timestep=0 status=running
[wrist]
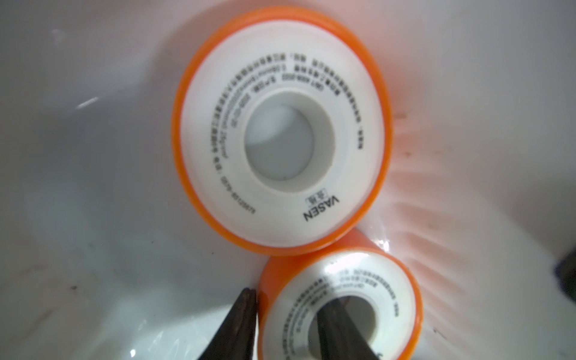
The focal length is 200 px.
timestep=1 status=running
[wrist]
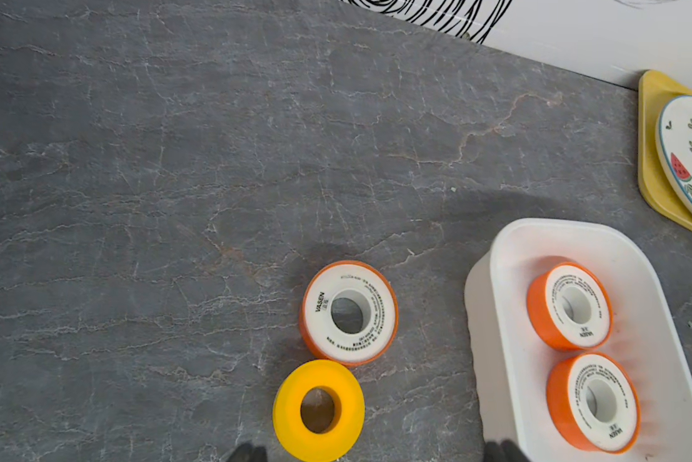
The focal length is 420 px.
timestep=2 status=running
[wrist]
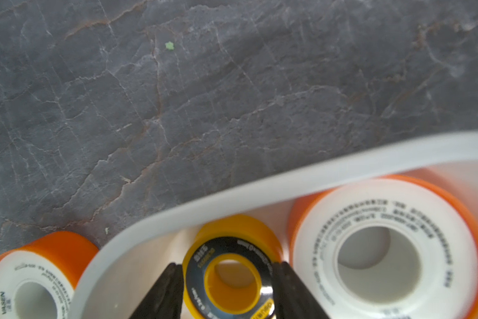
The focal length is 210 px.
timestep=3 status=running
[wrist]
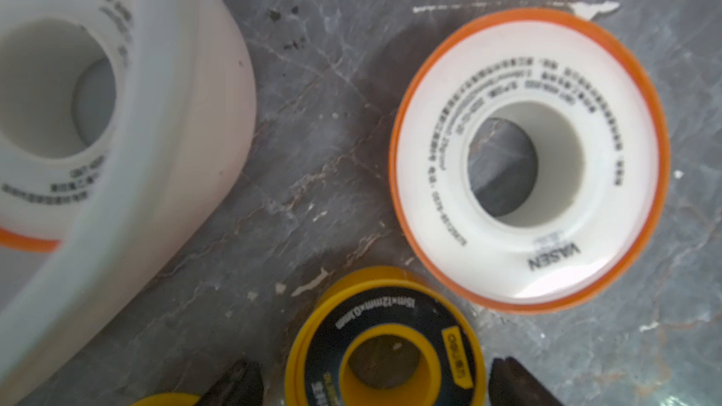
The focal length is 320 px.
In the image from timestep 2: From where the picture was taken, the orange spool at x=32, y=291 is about 136mm away.
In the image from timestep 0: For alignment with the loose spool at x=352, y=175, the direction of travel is right.
